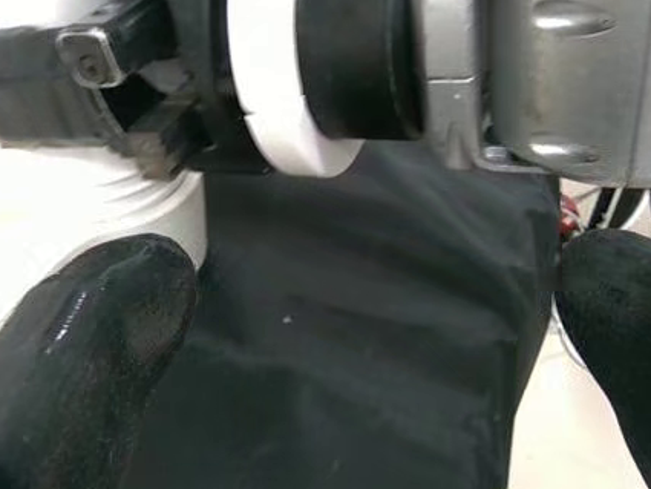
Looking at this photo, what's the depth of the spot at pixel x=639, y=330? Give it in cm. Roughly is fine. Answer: 8
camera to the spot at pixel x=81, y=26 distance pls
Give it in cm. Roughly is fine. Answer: 10
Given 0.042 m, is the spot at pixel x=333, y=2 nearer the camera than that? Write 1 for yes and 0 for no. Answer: 0
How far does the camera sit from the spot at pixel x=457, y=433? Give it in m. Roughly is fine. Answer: 0.19
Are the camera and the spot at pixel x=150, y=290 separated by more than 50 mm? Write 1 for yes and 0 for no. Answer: 1
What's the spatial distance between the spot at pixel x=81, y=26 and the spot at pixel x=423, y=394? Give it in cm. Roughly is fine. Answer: 14
